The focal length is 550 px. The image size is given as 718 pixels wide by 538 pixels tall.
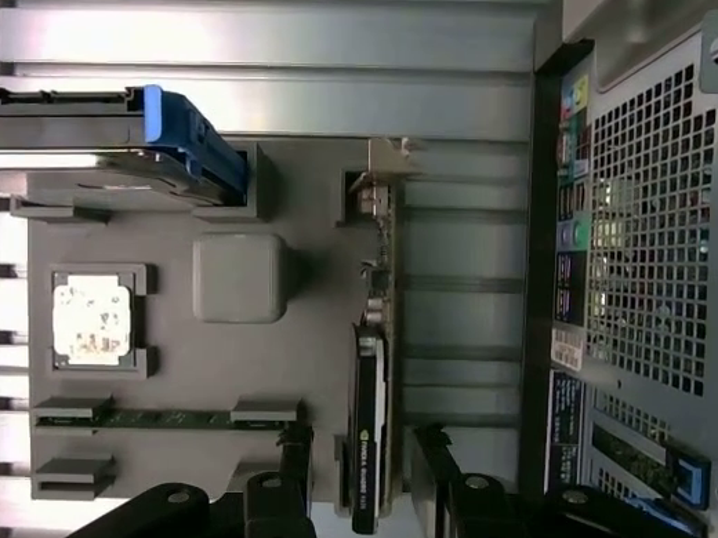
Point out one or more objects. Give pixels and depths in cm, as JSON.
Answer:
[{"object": "hard drive", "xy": [71, 134], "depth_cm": 15.8}, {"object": "grey fixture tray", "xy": [238, 215], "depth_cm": 26.9}, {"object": "slatted aluminium counter", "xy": [280, 24], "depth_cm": 31.3}, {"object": "open computer case", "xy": [645, 215], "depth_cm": 21.3}, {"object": "square silver processor chip", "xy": [93, 320], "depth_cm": 29.1}, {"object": "memory stick", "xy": [170, 417], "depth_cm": 29.5}]

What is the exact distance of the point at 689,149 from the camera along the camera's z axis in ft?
0.616

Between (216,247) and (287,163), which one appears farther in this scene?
(287,163)

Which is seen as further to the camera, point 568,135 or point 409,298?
point 409,298

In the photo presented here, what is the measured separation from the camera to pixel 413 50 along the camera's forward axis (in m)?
0.313

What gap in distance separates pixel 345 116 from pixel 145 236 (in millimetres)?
134

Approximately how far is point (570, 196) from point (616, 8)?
0.089 m

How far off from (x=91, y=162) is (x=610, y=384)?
219 mm

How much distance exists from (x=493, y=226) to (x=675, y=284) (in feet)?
0.427

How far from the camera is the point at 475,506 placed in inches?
3.80

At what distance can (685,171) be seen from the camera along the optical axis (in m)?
0.189

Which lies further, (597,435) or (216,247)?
(597,435)

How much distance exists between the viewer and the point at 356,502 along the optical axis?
9.45 inches

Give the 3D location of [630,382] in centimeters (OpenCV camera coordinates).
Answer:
(10.8, 4.5, 22.0)

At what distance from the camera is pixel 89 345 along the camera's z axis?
0.292 metres

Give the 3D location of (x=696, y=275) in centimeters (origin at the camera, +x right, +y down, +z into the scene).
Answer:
(11.0, 0.2, 18.2)

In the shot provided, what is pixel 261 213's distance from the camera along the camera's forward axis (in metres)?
0.284

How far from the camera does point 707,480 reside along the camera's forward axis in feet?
0.564
